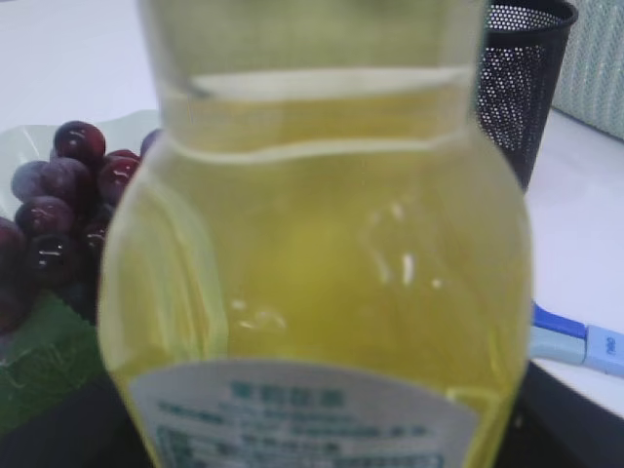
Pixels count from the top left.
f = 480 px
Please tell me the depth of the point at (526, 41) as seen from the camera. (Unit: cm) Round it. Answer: The range from the camera to the point at (526, 41) is 22 cm.
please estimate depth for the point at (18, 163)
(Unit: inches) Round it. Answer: The point at (18, 163) has a depth from the camera of 10 in.
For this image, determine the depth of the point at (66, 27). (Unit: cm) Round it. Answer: The camera sees the point at (66, 27) at a depth of 57 cm.
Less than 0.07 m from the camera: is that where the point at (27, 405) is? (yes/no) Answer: No
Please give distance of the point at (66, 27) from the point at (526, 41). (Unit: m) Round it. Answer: A string stretched from the point at (66, 27) to the point at (526, 41) would measure 0.54 m.
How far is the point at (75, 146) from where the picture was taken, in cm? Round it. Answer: The camera sees the point at (75, 146) at a depth of 19 cm.
